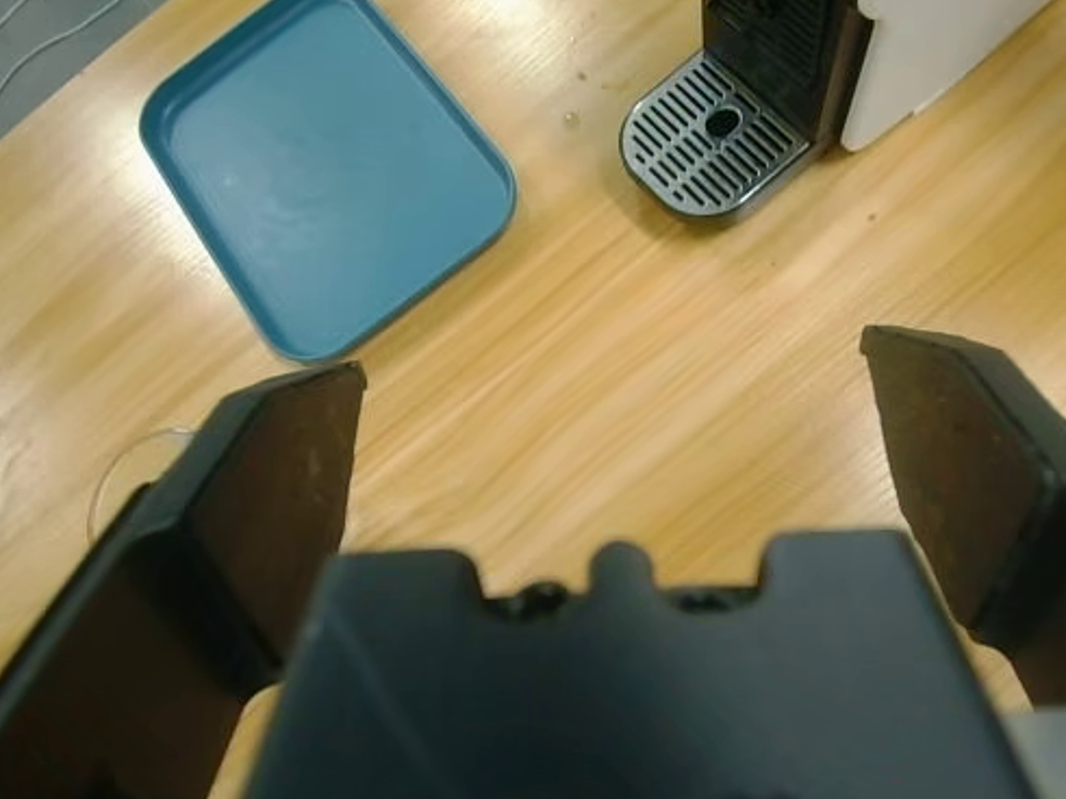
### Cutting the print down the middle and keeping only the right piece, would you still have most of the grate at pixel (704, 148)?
yes

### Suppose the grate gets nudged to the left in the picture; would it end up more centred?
yes

